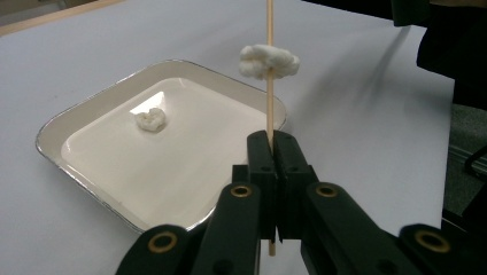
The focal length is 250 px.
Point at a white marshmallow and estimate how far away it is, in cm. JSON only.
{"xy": [151, 119], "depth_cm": 20.5}
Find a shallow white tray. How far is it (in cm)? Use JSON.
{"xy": [156, 174], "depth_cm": 18.0}
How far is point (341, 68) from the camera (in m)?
0.30
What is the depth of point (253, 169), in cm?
8.3
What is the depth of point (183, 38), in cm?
33.7
